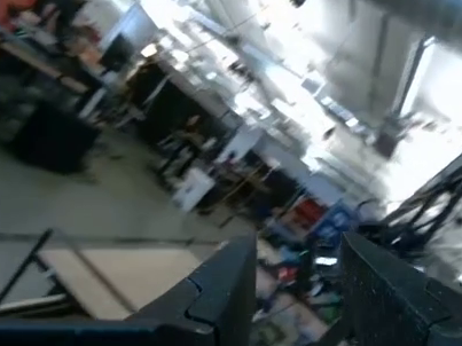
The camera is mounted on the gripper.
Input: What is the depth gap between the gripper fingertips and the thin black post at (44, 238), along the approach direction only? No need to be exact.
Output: 0.28 m or so.
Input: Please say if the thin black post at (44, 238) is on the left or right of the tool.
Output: Confirmed: left.
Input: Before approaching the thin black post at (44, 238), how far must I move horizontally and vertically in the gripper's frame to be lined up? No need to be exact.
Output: It's 0.27 m to the left and 0.15 m down.
